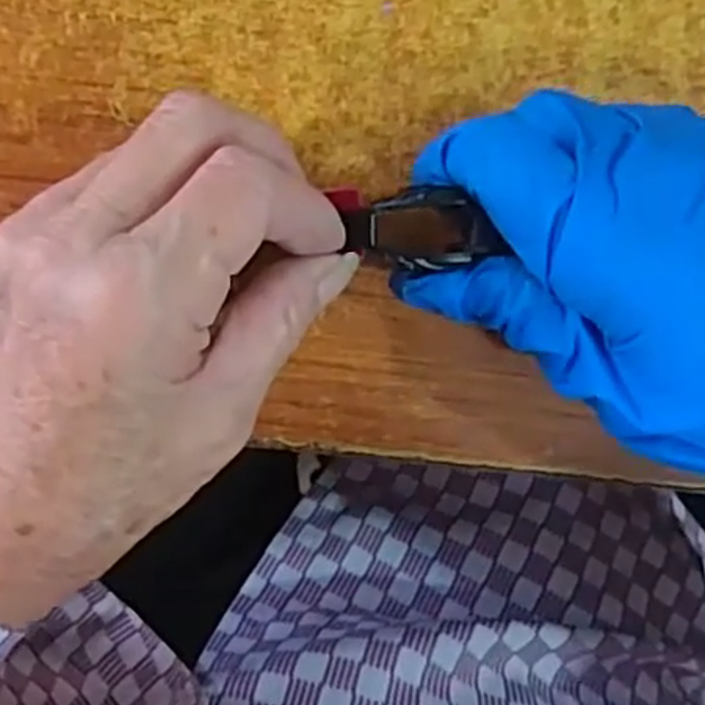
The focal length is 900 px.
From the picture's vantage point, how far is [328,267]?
0.235 m

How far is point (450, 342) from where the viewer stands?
27.0 cm

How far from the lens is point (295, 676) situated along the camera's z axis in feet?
1.004

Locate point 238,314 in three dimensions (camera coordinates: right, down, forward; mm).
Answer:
(-29, -10, 225)

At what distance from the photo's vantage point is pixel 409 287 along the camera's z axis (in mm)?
237

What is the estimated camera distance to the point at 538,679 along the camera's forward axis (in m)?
0.342

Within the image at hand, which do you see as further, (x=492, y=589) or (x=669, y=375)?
(x=492, y=589)

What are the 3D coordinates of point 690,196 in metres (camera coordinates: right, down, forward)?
(0.074, -0.035, 0.211)

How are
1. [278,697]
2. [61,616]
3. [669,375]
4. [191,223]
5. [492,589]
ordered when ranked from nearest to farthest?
[191,223], [669,375], [278,697], [61,616], [492,589]

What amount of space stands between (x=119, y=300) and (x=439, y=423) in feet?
0.396

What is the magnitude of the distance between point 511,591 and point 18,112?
0.258 m

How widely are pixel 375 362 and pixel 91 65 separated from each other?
0.119 metres

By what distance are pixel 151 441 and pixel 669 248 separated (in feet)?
0.405

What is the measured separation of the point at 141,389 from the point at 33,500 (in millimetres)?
37

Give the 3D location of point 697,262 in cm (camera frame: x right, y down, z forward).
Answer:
(7.5, -2.0, 20.8)

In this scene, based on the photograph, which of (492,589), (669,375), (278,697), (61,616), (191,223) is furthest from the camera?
(492,589)

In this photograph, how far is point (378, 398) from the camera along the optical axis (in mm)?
269

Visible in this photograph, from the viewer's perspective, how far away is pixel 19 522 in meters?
0.200

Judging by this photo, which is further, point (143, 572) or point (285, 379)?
point (143, 572)

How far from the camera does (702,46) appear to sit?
0.271m

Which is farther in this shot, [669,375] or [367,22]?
[367,22]

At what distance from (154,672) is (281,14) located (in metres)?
0.223

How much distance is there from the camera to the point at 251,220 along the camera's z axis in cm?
20.1
